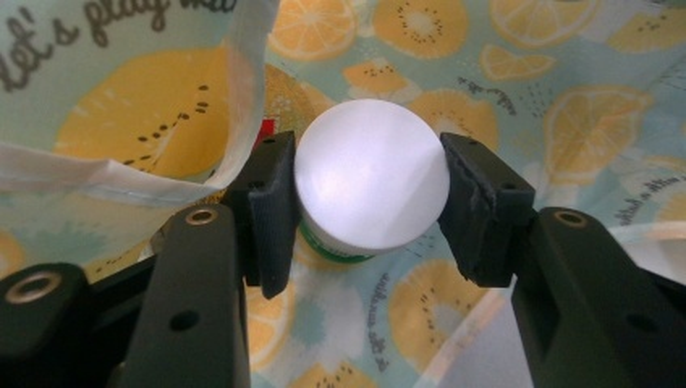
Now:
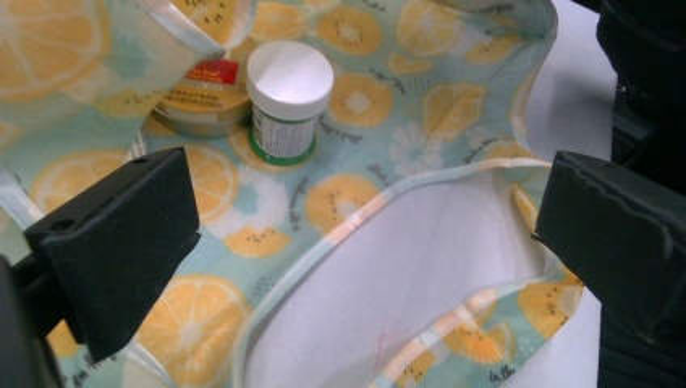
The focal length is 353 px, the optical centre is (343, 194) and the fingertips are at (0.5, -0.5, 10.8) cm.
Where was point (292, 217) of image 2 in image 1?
[374, 342]
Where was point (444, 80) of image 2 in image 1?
[574, 84]
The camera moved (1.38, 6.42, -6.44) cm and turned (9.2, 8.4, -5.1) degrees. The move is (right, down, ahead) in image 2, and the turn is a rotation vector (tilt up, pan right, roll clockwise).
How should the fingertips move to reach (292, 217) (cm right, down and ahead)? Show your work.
Same point in image 1: (374, 342)
Lens distortion: small
Corrected for the turn = (374, 342) rotated by (-9.2, -8.4, 5.1) degrees = (305, 414)
Shift in y = 414 - 217 = 197 px
Pixels from centre = 414 - 194 = 220 px
Depth = (focal length * move down - pixels from centre * move ahead) / shift = (353 * 6.42 - 220 * (-6.44)) / 197 = (2266.26 - (-1416.8)) / 197 = 3683.06 / 197 = 18.7 cm
Right of the camera = (x - centre x) * depth / focal length = (292 - 343) * 18.7 / 353 = -2.7 cm
Down from the camera = (y - centre y) * depth / focal length = (217 - 194) * 18.7 / 353 = 1.2 cm
Offset = (right, down, depth) - fingertips = (-2.7, 1.2, 18.7) - (0.5, -0.5, 10.8) = (-3.2, 1.7, 7.9) cm
Is that point where the fingertips would close? no
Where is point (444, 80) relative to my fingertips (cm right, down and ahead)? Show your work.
Same point in image 1: (574, 84)
Lens distortion: small
Corrected for the turn = (574, 84) rotated by (-9.2, -8.4, 5.1) degrees = (506, 166)
Shift in y = 166 - 80 = 86 px
Pixels from centre = 166 - 194 = -28 px
Depth = (focal length * move down - pixels from centre * move ahead) / shift = (353 * 6.42 - (-28) * (-6.44)) / 86 = (2266.26 - 180.32) / 86 = 2085.94 / 86 = 24.3 cm
Right of the camera = (x - centre x) * depth / focal length = (444 - 343) * 24.3 / 353 = 7.0 cm
Down from the camera = (y - centre y) * depth / focal length = (80 - 194) * 24.3 / 353 = -7.8 cm
Offset = (right, down, depth) - fingertips = (7.0, -7.8, 24.3) - (0.5, -0.5, 10.8) = (6.5, -7.3, 13.5) cm
Is that point where the fingertips would close? no
